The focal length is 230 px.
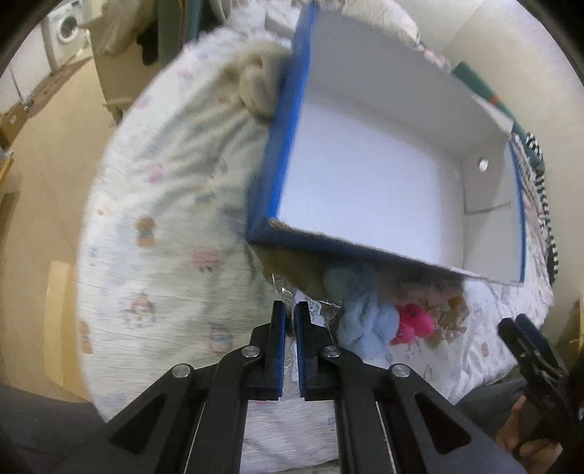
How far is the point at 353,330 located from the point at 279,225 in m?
0.111

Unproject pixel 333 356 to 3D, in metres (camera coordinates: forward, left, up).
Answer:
(0.076, -0.016, -0.040)

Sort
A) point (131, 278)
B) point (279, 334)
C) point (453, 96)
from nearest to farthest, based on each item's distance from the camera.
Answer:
1. point (279, 334)
2. point (131, 278)
3. point (453, 96)

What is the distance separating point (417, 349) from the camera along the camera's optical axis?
215mm

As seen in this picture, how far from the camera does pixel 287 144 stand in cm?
10.1

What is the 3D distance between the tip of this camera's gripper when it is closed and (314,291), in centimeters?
7.0

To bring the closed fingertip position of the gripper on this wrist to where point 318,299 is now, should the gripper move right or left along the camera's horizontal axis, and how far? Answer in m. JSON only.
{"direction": "right", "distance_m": 0.026}

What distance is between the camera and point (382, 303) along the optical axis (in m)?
0.185

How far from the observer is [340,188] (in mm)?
234

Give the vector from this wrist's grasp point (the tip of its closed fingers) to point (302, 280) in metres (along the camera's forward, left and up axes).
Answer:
(0.064, -0.011, 0.007)

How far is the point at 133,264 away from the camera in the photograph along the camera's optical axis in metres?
0.159

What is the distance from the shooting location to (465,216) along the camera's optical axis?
0.290 m

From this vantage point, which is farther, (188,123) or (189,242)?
(188,123)

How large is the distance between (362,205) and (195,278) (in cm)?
18.7

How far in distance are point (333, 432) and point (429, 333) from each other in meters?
0.143

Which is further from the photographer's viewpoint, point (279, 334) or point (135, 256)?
point (135, 256)

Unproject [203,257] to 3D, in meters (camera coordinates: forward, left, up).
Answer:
(0.181, 0.073, -0.008)

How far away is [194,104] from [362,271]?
27.4 cm

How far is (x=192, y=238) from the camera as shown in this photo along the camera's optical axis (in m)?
0.183

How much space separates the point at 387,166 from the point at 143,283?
297 millimetres

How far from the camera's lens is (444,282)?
0.767 feet

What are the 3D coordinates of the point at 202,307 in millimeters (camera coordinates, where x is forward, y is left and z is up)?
(170, 71, -48)

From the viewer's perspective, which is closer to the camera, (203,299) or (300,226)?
(203,299)

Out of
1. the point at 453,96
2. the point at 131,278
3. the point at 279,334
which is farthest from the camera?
the point at 453,96

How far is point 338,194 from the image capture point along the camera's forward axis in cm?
23.3

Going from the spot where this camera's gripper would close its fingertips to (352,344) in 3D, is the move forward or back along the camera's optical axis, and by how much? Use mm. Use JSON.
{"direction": "forward", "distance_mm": 30}

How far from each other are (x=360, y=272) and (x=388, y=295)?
0.063m
